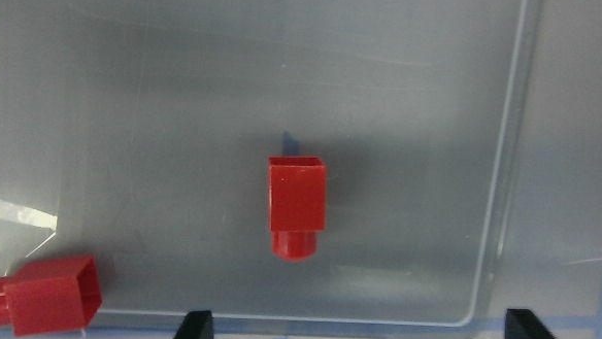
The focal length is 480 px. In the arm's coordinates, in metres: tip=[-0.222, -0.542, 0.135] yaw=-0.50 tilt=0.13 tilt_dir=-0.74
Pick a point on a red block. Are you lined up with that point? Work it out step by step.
Red block: pixel (298, 221)
Spot straight below the gripper: (322, 223)
Gap right in the picture ≈ -0.014 m
Gap up in the picture ≈ 0.003 m
Picture right, in the arm's axes = (cos(yaw), sin(yaw)) = (cos(-0.50), sin(-0.50)) = (0.878, -0.479)
Picture up, in the arm's axes = (-sin(yaw), cos(yaw)) = (0.479, 0.878)
Move = gap right × picture right + gap up × picture up = -0.014 × (0.878, -0.479) + 0.003 × (0.479, 0.878) = (-0.011, 0.009) m
Target = tip + move = (-0.222, -0.542) + (-0.011, 0.009) = (-0.233, -0.533) m
Distance to move = √((-0.011)² + 0.009²) = 0.014 m
Lined up (within 0.02 m)? 0.014 < 0.02, so yes
